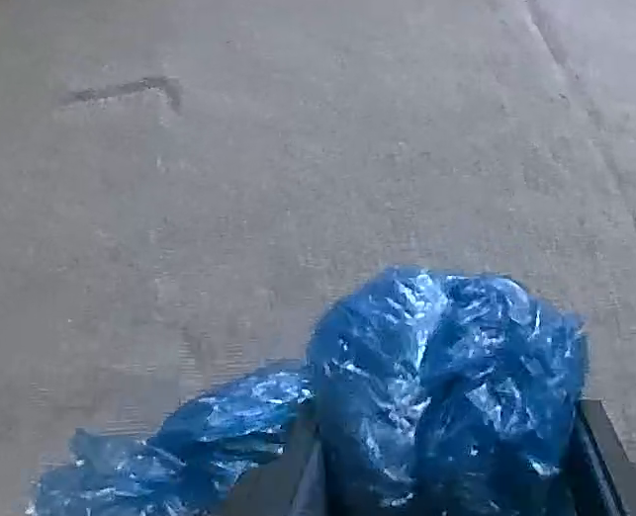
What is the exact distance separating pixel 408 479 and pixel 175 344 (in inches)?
3.58

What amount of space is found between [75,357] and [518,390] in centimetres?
12.6

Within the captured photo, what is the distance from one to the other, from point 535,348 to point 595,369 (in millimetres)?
72

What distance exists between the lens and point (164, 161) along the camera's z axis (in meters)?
0.199

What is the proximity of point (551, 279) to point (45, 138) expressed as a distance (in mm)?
182

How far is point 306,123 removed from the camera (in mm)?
207

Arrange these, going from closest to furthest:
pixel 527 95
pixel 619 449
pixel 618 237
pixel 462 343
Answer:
pixel 619 449
pixel 462 343
pixel 618 237
pixel 527 95

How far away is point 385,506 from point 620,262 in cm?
12.8

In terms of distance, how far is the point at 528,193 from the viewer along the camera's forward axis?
195mm

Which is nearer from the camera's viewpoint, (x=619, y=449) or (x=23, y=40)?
(x=619, y=449)

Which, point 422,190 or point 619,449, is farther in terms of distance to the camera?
point 422,190

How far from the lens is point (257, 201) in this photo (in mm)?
192

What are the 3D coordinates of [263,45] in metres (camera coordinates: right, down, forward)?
(-0.023, -0.081, 0.224)

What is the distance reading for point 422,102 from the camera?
0.212m

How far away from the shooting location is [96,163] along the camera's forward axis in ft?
0.652

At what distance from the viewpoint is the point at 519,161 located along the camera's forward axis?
7.91 inches

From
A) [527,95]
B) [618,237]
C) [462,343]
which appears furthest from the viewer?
[527,95]

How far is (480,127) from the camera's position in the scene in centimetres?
20.8

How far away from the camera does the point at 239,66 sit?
219 mm

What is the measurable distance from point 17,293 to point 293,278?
8.9 centimetres

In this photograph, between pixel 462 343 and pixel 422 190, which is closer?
pixel 462 343

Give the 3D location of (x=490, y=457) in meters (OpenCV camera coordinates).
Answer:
(0.028, 0.034, 0.097)

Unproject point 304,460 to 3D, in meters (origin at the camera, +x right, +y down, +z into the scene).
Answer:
(-0.003, 0.035, 0.101)
